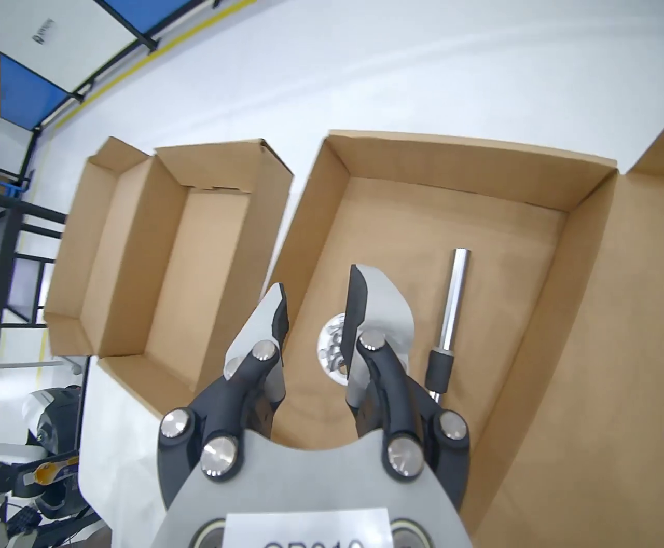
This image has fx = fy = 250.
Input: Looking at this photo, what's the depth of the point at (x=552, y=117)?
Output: It's 21.4 centimeters away.
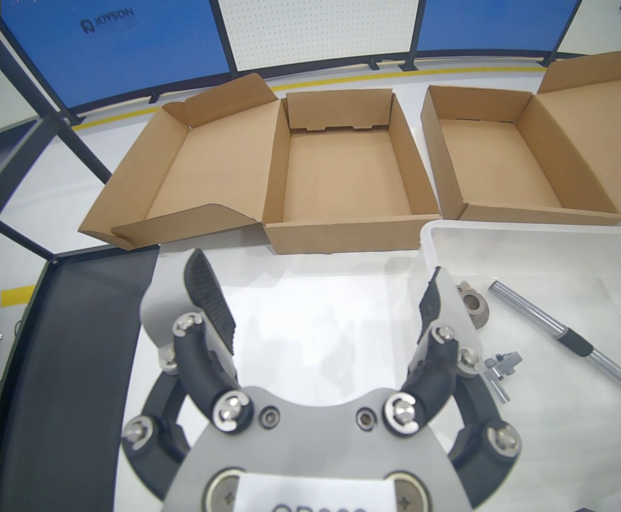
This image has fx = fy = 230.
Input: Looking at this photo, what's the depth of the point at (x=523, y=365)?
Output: It's 23.8 centimeters away.
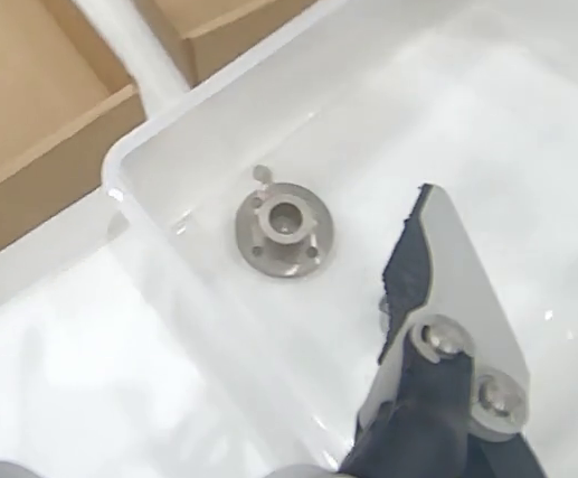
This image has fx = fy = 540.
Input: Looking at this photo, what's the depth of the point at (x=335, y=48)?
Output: It's 32.1 centimeters away.
